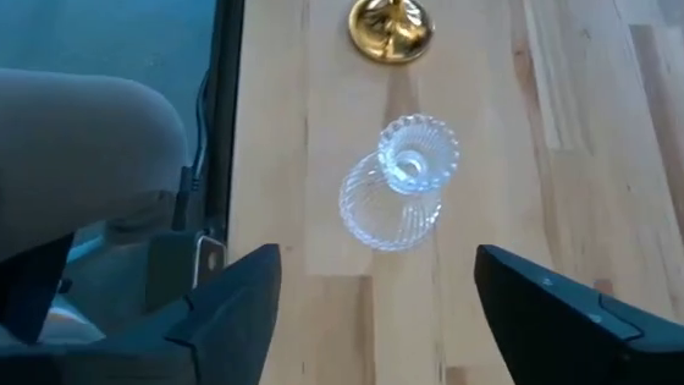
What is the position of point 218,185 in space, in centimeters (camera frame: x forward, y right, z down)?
(27.3, -8.5, -0.5)

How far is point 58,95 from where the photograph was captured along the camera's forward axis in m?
0.489

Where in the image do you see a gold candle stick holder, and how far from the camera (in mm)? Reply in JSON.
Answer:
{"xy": [391, 26], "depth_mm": 299}

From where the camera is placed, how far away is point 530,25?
321 millimetres

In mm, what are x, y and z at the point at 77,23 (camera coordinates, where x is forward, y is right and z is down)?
(1203, -799, -509)

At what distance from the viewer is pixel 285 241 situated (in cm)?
26.5

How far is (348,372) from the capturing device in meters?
0.244

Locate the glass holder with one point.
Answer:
(396,197)

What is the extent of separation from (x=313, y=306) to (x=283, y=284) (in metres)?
0.024

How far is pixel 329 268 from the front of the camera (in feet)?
0.856

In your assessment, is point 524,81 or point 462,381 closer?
point 462,381

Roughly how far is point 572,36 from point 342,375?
1.036 ft

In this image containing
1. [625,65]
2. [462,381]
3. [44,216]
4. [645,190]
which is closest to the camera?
[462,381]

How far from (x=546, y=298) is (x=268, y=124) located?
0.798 feet

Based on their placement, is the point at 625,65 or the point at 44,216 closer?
the point at 625,65

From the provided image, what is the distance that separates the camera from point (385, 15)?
300 mm

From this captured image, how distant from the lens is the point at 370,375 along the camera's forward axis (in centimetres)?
24.4

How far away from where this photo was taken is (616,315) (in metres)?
0.066

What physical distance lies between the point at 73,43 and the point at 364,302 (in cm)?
133.5
